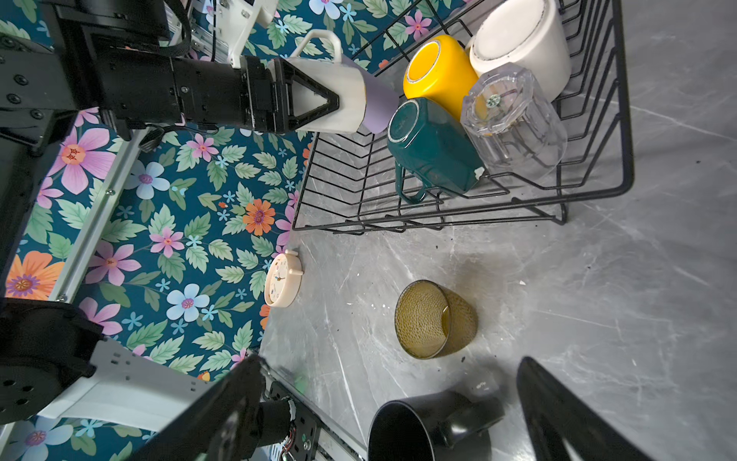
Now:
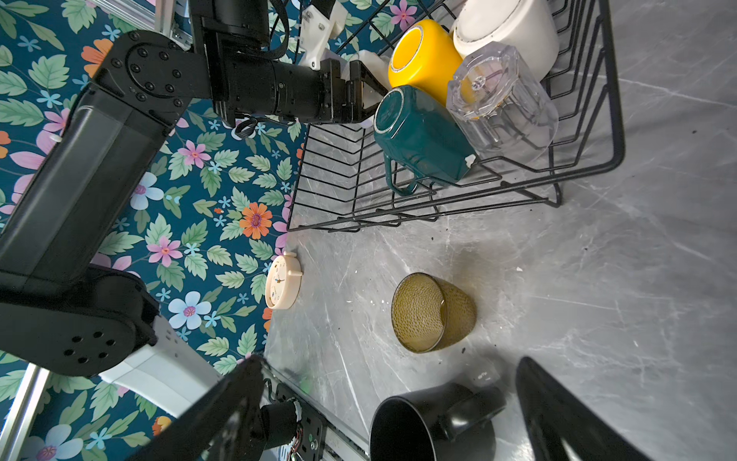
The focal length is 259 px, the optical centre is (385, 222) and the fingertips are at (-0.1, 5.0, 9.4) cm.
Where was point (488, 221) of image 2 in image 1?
[493, 233]
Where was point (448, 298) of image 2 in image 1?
[453, 307]
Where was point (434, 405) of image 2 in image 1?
[434, 412]
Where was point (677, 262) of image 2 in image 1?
[677, 285]
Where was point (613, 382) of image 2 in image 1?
[611, 398]
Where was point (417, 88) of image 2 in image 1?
[431, 100]
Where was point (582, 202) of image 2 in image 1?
[587, 222]
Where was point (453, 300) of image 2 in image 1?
[457, 309]
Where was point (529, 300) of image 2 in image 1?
[531, 313]
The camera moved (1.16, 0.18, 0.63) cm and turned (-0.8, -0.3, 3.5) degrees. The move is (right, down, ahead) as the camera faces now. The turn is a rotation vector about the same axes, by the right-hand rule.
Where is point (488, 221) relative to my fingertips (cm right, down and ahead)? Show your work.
Match in image 1: (493, 233)
Lens distortion: small
With the camera's turn undone = (493, 233) rotated by (0.8, 0.3, -3.5) degrees = (495, 223)
Disparity in x = 495 - 488 = 7 px, too small to triangulate
Depth ≈ 31.5 cm
Right of the camera = (x - centre x) × depth / focal length = (488 - 385) × 31.5 / 259 = 12.5 cm
Down from the camera = (y - centre y) × depth / focal length = (221 - 222) × 31.5 / 259 = -0.1 cm
From the fingertips = (right, down, depth) - fingertips = (12.5, -0.1, 31.5) - (-0.1, 5.0, 9.4) = (12.6, -5.1, 22.1) cm
Between the fingers? no
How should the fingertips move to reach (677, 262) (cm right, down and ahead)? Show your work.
Match in image 1: (677, 285)
Lens distortion: small
With the camera's turn undone = (677, 285) rotated by (0.8, 0.3, -3.5) degrees = (682, 264)
Disparity in x = 682 - 677 = 5 px, too small to triangulate
Depth ≈ 19.5 cm
Right of the camera ≈ 22.0 cm
Down from the camera ≈ 2.8 cm
From the fingertips = (right, down, depth) - fingertips = (22.0, 2.8, 19.5) - (-0.1, 5.0, 9.4) = (22.1, -2.2, 10.1) cm
Between the fingers? no
